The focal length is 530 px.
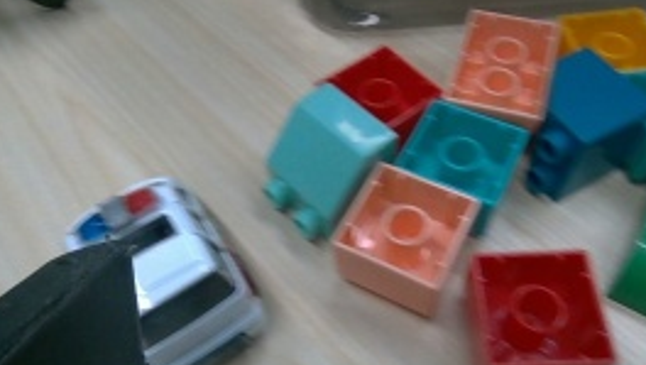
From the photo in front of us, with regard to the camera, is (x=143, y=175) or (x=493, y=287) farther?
(x=143, y=175)

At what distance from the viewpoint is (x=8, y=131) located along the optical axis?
217 millimetres

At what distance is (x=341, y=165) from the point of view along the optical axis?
0.158 meters

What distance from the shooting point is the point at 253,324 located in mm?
151

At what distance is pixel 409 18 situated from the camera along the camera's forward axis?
217 mm

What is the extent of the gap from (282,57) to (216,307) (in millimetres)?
125

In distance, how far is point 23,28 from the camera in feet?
0.834

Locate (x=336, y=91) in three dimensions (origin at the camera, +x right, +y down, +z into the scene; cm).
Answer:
(0.5, -2.8, 17.0)

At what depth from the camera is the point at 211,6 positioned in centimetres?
25.4

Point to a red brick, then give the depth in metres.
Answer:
(542,319), 0.138 metres

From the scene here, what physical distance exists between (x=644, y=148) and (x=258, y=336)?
13.5 centimetres

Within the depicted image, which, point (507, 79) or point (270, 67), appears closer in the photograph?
point (507, 79)

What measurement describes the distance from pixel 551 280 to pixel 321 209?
0.069m

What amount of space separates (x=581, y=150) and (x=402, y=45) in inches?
3.79

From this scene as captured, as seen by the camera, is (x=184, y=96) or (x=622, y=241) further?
(x=184, y=96)

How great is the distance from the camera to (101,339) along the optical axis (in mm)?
74

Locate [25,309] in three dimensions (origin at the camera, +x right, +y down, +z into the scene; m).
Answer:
(-0.035, 0.015, 0.064)

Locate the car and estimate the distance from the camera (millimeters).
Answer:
[179, 282], 129 millimeters

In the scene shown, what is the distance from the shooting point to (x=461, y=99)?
18.2cm
